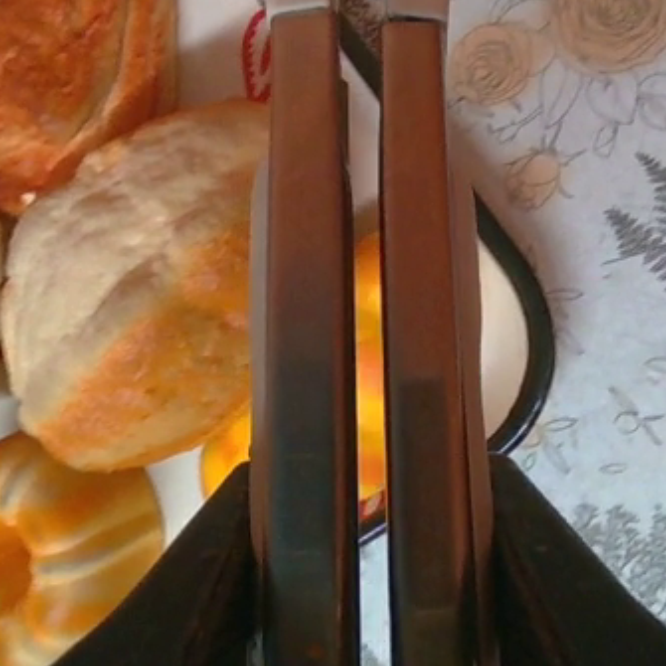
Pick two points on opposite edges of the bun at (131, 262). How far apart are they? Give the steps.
Physical size ≈ 10.6 cm
Endpoints: (116, 468), (141, 129)
Size in the image = √((141 − 116)² + (468 − 129)²) = 340 px
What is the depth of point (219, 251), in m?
0.21
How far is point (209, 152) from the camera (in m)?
0.23
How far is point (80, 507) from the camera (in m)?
0.28
